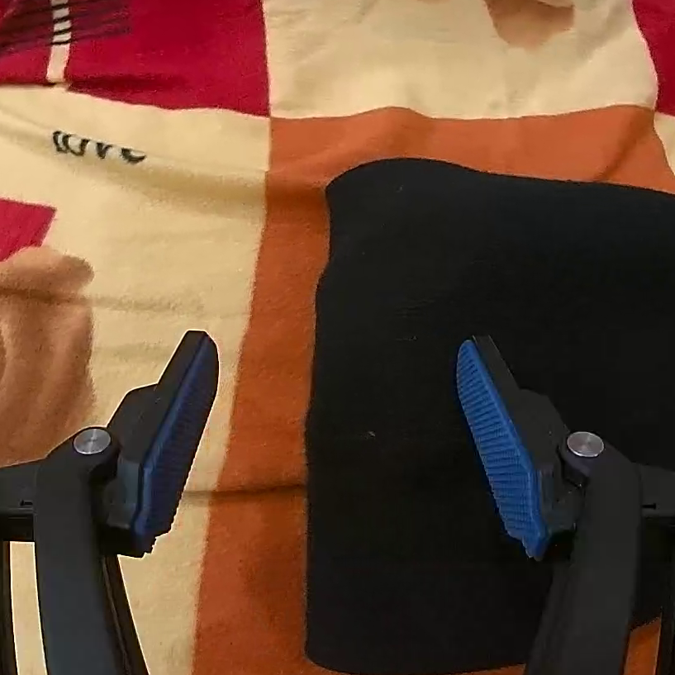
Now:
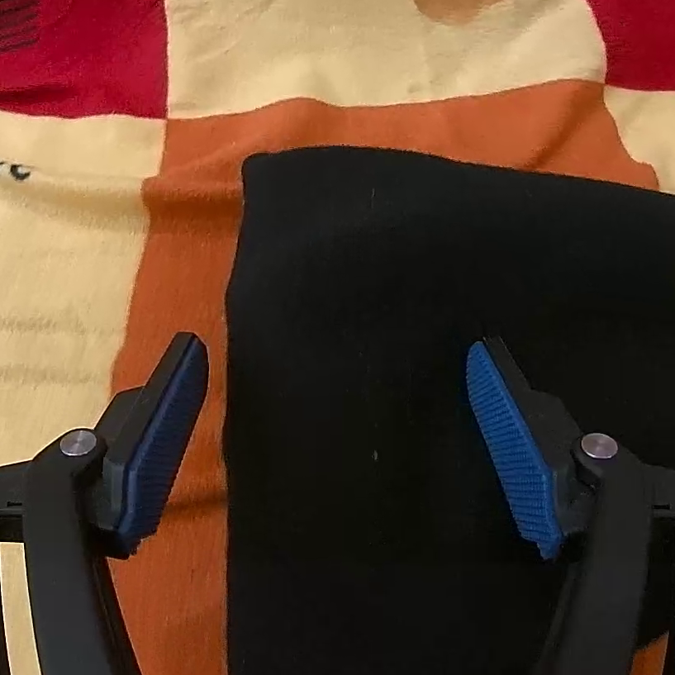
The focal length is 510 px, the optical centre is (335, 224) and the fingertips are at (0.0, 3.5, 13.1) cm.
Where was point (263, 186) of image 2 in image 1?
[374, 186]
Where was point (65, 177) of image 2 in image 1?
[181, 164]
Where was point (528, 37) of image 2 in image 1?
[590, 64]
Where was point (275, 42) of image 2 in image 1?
[371, 52]
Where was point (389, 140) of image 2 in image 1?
[473, 152]
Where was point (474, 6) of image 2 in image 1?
[544, 32]
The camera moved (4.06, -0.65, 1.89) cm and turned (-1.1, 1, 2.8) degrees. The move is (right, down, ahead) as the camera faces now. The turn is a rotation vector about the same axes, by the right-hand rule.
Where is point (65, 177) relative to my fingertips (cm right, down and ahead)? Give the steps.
Same point in image 1: (181, 164)
Lens distortion: too large to triangulate
Depth: about 18.9 cm
Right of the camera: about -11.1 cm
Down from the camera: about -2.0 cm
From the fingertips = (right, down, depth) - fingertips = (-11.1, -2.0, 18.9) - (0.0, 3.5, 13.1) = (-11.1, -5.5, 5.8) cm
Between the fingers? no
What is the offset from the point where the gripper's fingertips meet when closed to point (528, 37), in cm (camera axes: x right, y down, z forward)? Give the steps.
Same point in image 1: (590, 64)
Lens distortion: too large to triangulate
Depth: about 26.6 cm
Right of the camera: about 11.1 cm
Down from the camera: about -10.8 cm
From the fingertips = (right, down, depth) - fingertips = (11.1, -10.8, 26.6) - (0.0, 3.5, 13.1) = (11.1, -14.3, 13.5) cm
Between the fingers? no
